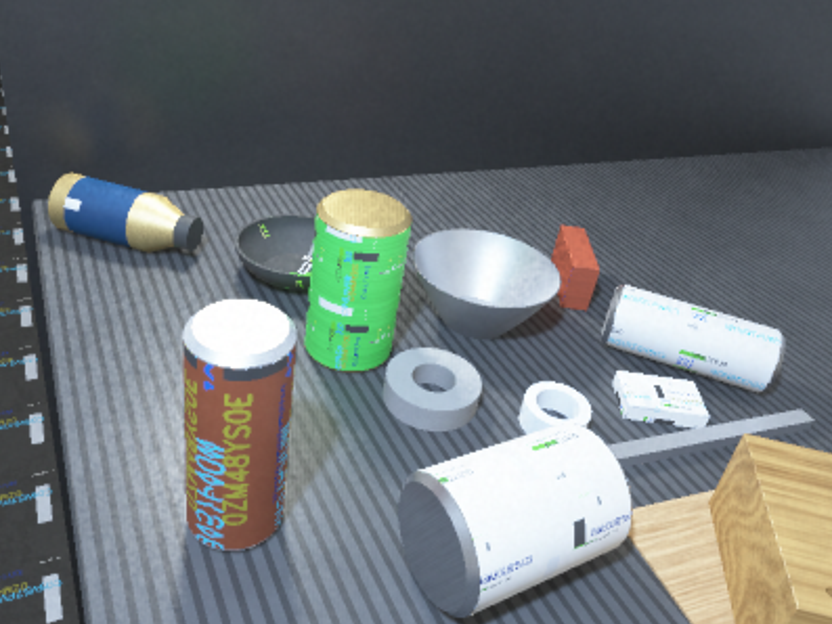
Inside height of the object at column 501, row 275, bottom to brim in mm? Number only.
51

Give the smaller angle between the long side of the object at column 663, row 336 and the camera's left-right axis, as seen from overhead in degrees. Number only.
19

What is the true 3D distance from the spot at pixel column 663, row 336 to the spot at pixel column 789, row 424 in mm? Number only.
110

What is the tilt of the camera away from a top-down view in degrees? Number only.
56

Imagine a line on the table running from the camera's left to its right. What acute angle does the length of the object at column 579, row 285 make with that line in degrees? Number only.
88

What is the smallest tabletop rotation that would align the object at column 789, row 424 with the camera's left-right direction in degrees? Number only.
21

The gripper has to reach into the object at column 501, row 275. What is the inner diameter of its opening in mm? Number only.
121

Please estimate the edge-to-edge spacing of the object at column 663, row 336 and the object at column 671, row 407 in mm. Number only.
17

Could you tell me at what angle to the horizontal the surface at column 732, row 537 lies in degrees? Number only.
90

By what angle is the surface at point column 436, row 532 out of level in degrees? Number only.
90

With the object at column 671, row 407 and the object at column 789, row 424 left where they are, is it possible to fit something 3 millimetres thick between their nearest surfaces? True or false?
true

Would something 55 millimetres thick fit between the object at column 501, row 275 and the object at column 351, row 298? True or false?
false

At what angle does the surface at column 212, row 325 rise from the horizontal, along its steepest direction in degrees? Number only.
0

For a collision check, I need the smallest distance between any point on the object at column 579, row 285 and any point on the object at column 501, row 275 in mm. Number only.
30

